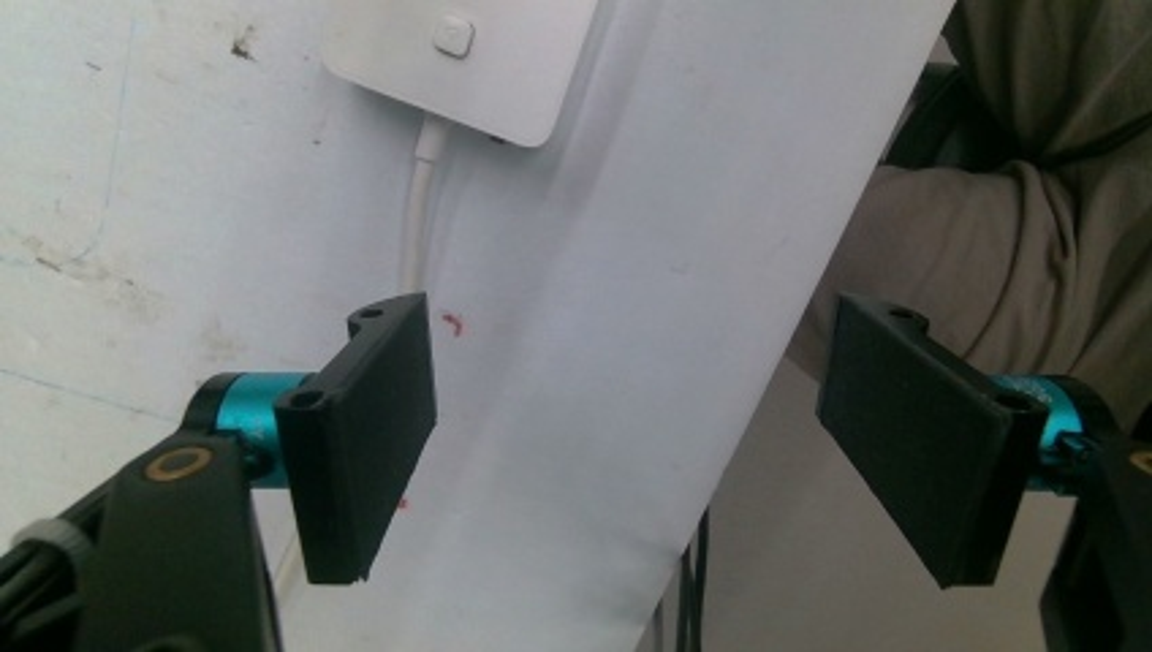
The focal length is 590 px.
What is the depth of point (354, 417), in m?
0.079
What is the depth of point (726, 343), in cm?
26.7
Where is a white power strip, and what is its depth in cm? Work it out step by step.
Location: (474, 61)
Endpoints: (335, 73), (571, 73)
Size in pixels = 571 − 335 = 236 px
Physical size ≈ 8.3 cm
Depth = focal length × physical size / size in pixels = 590 × 8.3 / 236 = 20.8 cm
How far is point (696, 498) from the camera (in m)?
0.289
